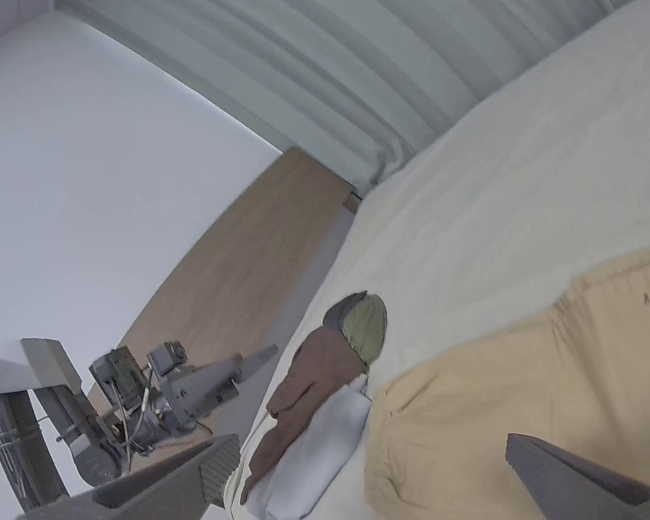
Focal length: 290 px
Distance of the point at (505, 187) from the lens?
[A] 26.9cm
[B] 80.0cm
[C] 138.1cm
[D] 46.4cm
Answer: D
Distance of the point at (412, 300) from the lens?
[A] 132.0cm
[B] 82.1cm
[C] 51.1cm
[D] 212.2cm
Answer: C
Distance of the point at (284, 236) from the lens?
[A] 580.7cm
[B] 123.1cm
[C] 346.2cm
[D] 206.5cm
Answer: B
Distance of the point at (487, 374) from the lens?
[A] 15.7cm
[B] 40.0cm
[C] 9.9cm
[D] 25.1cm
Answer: D
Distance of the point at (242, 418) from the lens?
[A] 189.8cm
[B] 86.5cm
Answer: B
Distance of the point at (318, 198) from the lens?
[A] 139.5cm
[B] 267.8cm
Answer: A
